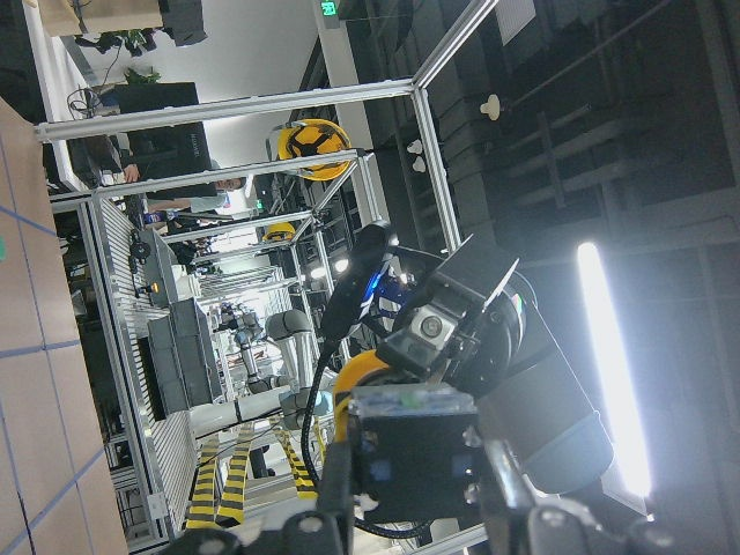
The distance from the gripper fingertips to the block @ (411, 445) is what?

2.6 centimetres.

